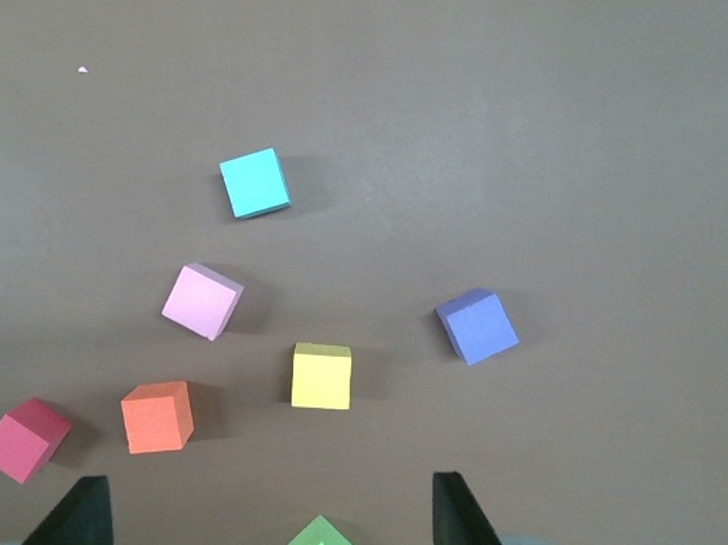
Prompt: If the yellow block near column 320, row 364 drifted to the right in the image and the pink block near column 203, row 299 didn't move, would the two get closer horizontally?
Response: No

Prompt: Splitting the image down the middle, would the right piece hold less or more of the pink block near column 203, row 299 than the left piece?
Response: Less

